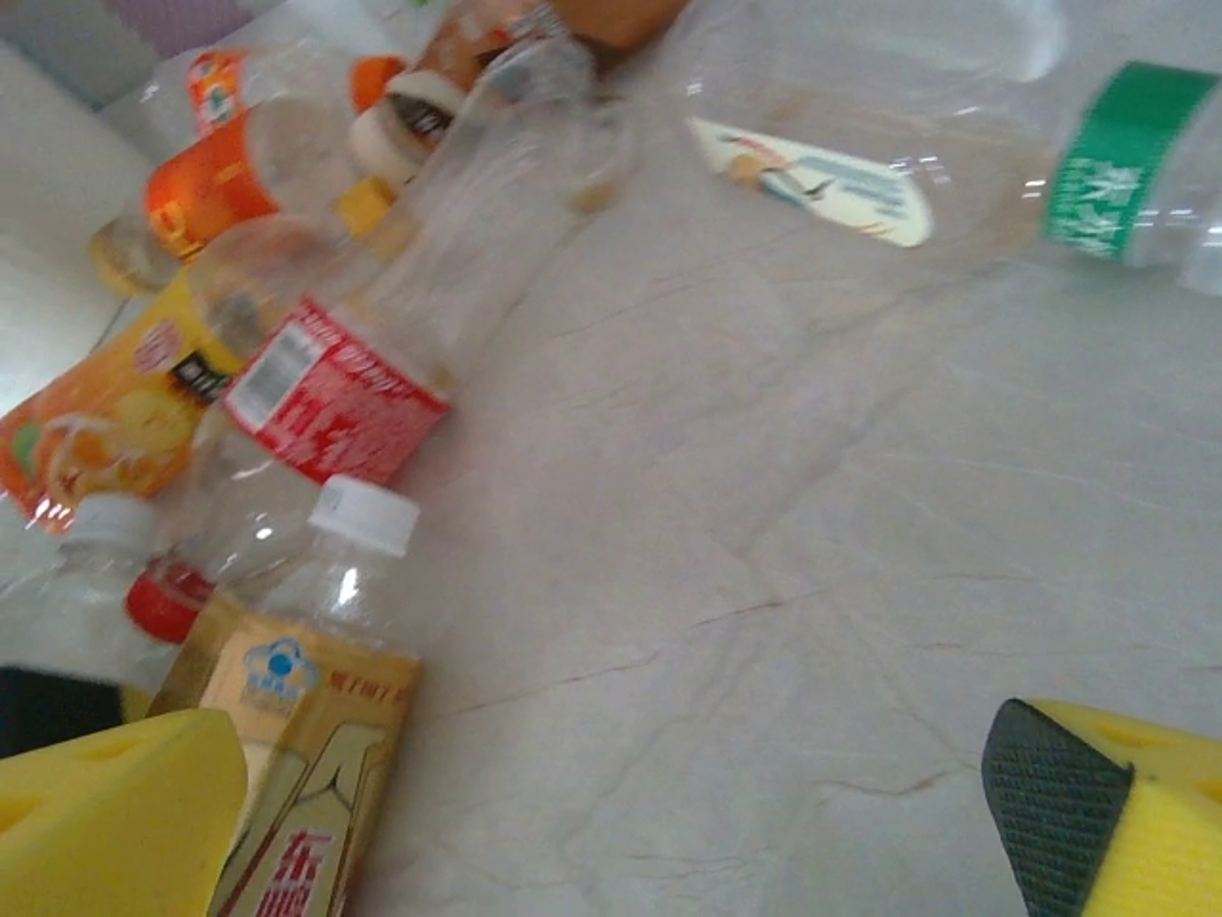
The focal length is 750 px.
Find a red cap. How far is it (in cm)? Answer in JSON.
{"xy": [172, 591], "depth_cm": 25.4}
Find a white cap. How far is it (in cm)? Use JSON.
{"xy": [367, 514], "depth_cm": 22.1}
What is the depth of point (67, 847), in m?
0.065
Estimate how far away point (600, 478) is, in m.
0.240
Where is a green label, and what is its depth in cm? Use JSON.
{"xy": [1104, 180], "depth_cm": 15.6}
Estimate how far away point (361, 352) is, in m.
0.234
